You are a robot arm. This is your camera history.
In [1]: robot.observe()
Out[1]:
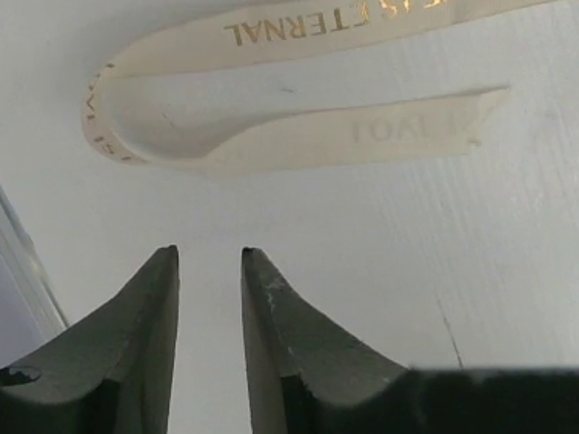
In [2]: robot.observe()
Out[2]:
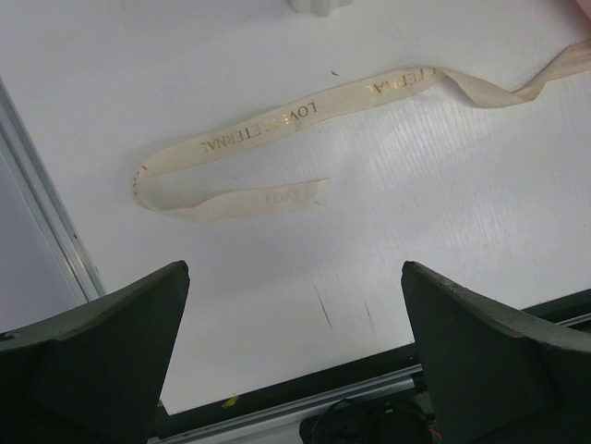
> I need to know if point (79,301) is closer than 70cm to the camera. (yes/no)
Yes.
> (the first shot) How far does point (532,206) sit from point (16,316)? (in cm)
31.5cm.
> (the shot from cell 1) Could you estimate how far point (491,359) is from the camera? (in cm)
29.4cm.
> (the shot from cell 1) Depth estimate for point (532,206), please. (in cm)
25.5cm.
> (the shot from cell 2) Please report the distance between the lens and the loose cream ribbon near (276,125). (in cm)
32.3cm.
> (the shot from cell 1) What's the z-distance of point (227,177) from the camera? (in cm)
27.9cm.
